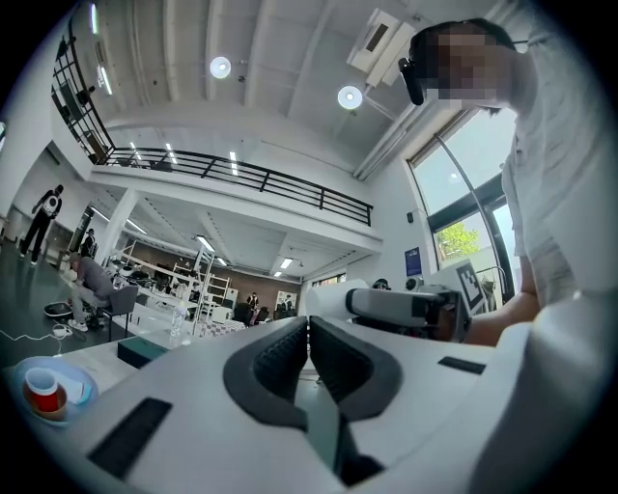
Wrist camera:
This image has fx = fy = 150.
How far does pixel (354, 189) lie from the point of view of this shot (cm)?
384.4 cm

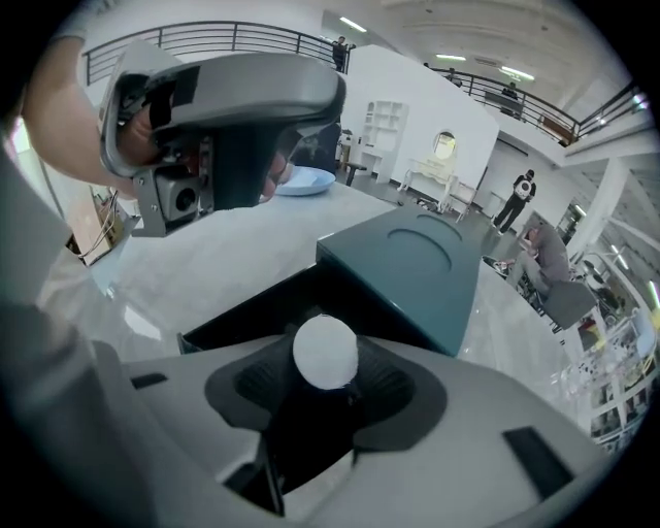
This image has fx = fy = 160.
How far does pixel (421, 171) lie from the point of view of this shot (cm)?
265.4 cm

